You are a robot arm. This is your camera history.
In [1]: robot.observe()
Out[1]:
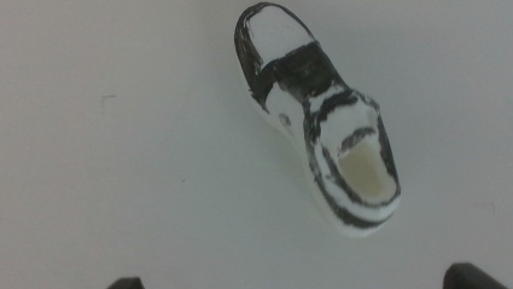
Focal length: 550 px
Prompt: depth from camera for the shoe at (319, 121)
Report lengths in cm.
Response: about 30.7 cm

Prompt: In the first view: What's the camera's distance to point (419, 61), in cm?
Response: about 39.3 cm

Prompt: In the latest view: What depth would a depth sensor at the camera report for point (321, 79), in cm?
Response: about 32.1 cm

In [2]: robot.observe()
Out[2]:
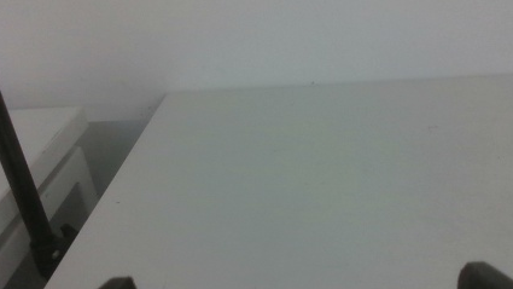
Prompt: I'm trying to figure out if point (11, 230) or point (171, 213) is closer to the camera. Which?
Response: point (171, 213)

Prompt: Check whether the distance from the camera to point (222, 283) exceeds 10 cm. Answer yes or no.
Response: yes

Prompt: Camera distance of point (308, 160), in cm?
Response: about 48.6 cm

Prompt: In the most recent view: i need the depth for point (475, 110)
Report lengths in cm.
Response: about 53.0 cm

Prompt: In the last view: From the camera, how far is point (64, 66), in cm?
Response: about 66.6 cm

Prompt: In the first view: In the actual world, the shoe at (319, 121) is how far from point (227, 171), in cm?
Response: about 8.4 cm

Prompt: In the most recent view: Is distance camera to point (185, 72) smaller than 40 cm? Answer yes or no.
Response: no

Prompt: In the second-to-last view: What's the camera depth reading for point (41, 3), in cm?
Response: about 37.9 cm

